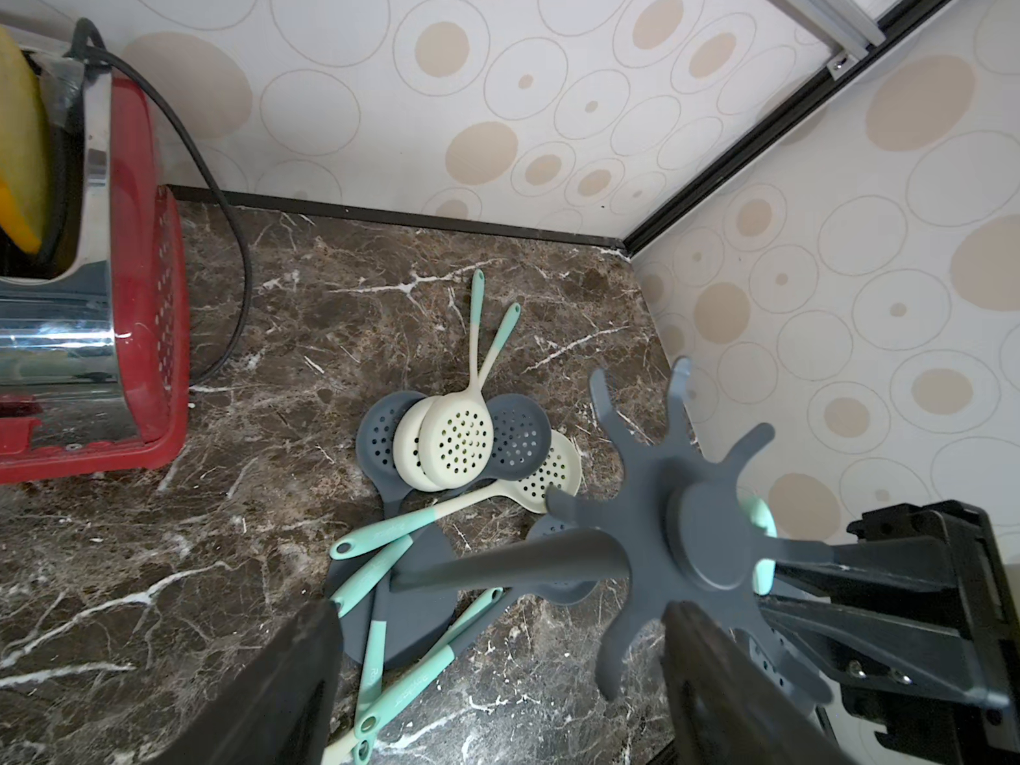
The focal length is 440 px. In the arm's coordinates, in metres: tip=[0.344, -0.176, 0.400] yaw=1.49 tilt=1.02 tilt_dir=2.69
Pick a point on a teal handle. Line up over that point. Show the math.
Teal handle: at (381, 533)
Going straight down, the gripper lands at: (286, 607)
Gap right in the image: about 0.068 m
Gap up in the image: about 0.060 m
Image right, in the arm's axes = (cos(yaw), sin(yaw)) = (cos(1.49), sin(1.49)) = (0.081, 0.997)
Image up, in the arm's axes = (-sin(yaw), cos(yaw)) = (-0.997, 0.081)
Move = gap right * image right + gap up * image up = 0.068 * (0.081, 0.997) + 0.060 * (-0.997, 0.081) = (-0.054, 0.073) m
Target = tip + move = (0.344, -0.176) + (-0.054, 0.073) = (0.290, -0.103) m
Distance to move = sqrt((-0.054)^2 + 0.073^2) = 0.091 m
Already lined up (within 0.02 m)? 0.091 >= 0.02, so no
